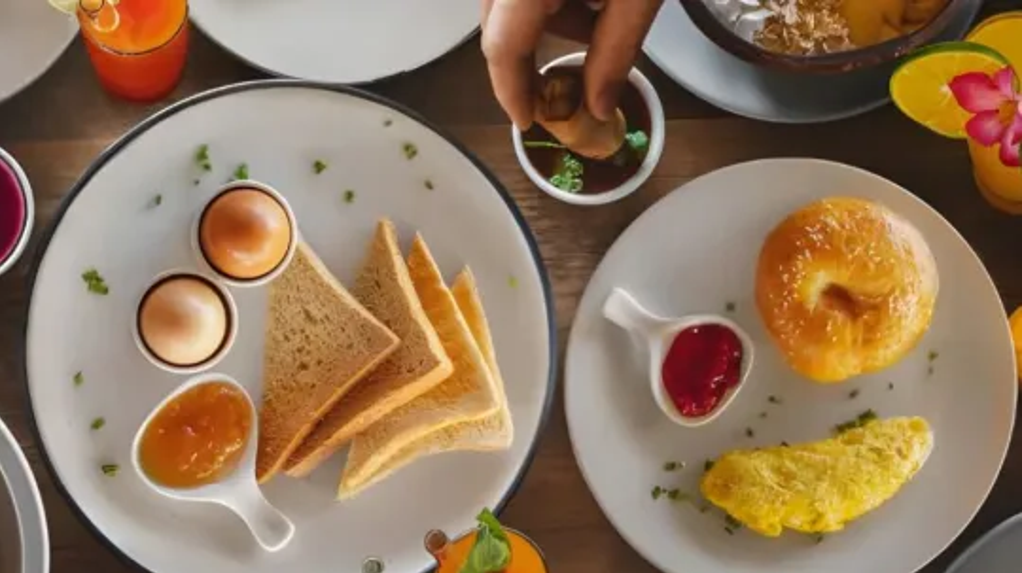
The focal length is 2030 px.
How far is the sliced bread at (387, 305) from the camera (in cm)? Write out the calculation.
Endpoints: (389, 220), (289, 476)
Physical size ≈ 14.0 cm
Size in pixels = √((389 − 289)² + (476 − 220)²) = 275 px
Distance = focal length × physical size ÷ size in pixels = 2030 × 14.0 ÷ 275 = 103.3 cm
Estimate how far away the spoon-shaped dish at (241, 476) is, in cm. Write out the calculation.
Endpoints: (132, 442), (295, 529)
Physical size ≈ 9.3 cm
Size in pixels = √((295 − 132)² + (529 − 442)²) = 185 px
Distance = focal length × physical size ÷ size in pixels = 2030 × 9.3 ÷ 185 = 102.0 cm
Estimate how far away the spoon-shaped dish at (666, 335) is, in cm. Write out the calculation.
Endpoints: (602, 314), (754, 356)
Physical size ≈ 8.1 cm
Size in pixels = √((754 − 602)² + (356 − 314)²) = 158 px
Distance = focal length × physical size ÷ size in pixels = 2030 × 8.1 ÷ 158 = 104.1 cm
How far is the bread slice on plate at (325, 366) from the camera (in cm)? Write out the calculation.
Endpoints: (394, 334), (257, 480)
Physical size ≈ 10.3 cm
Size in pixels = √((394 − 257)² + (480 − 334)²) = 200 px
Distance = focal length × physical size ÷ size in pixels = 2030 × 10.3 ÷ 200 = 104.5 cm
